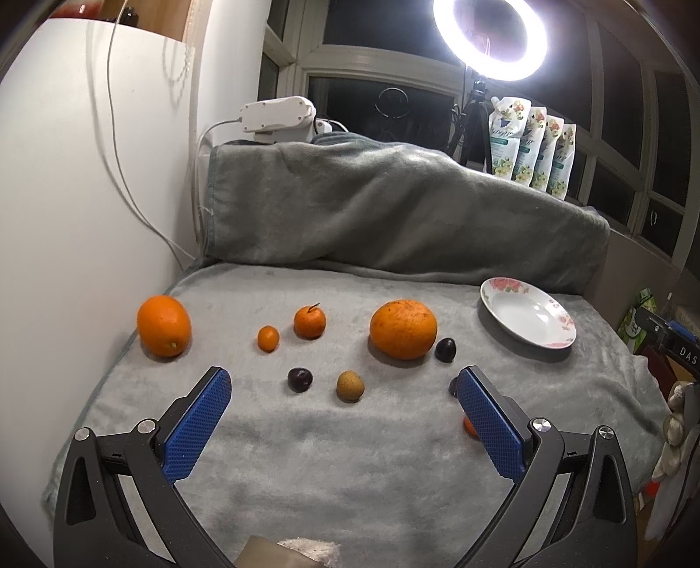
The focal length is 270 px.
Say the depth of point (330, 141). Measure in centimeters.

34.1 cm.

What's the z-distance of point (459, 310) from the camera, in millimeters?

372 mm.

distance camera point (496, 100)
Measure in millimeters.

464 mm.

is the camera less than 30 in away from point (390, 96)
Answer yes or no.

No.

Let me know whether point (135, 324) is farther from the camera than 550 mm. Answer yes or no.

No.

